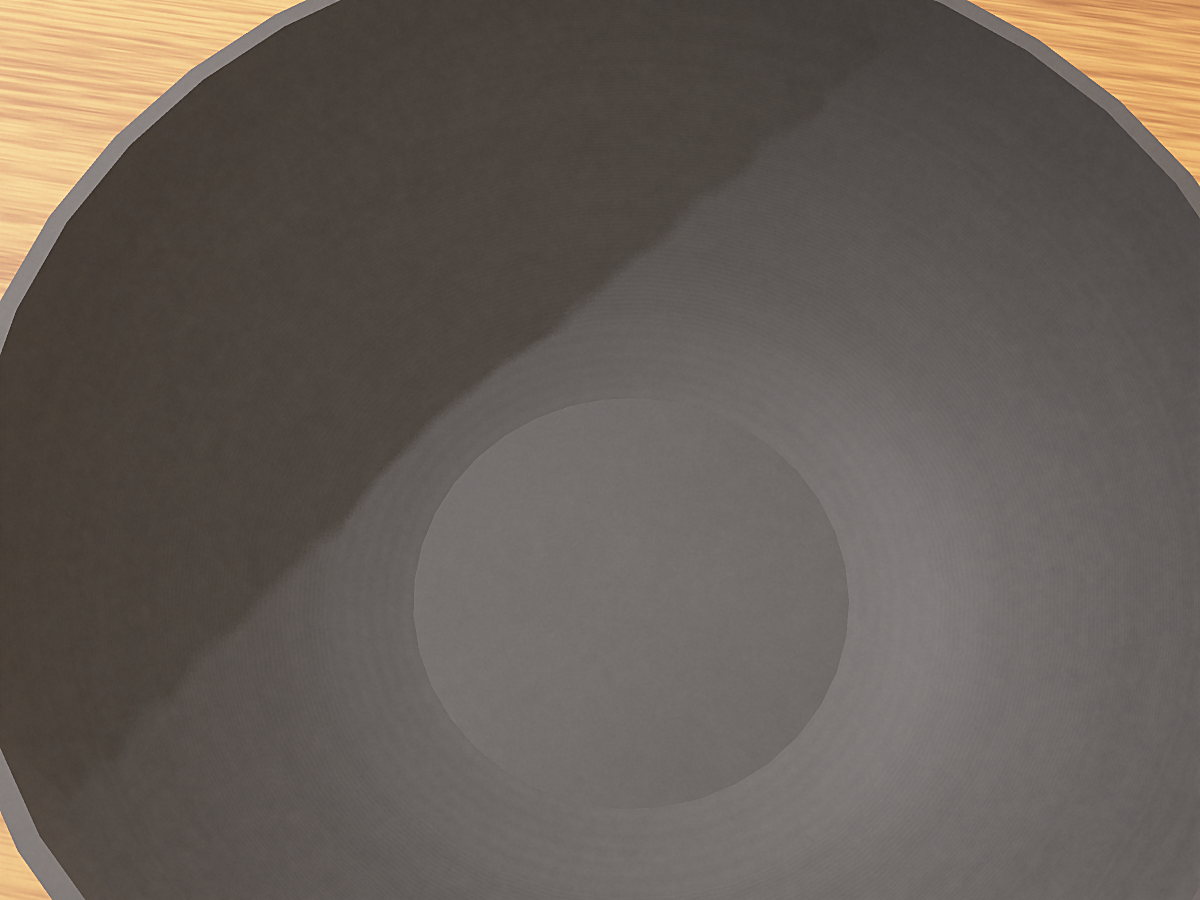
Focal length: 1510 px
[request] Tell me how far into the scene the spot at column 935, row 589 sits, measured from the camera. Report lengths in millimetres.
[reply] about 258 mm
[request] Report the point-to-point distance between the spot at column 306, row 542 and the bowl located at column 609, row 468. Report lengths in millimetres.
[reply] about 55 mm
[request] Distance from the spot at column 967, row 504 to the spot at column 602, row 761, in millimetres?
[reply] about 76 mm
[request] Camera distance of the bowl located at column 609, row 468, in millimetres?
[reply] about 273 mm
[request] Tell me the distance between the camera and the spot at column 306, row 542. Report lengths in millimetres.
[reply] about 261 mm
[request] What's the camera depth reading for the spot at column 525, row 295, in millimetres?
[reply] about 280 mm
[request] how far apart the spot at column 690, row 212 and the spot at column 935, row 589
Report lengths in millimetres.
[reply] about 81 mm
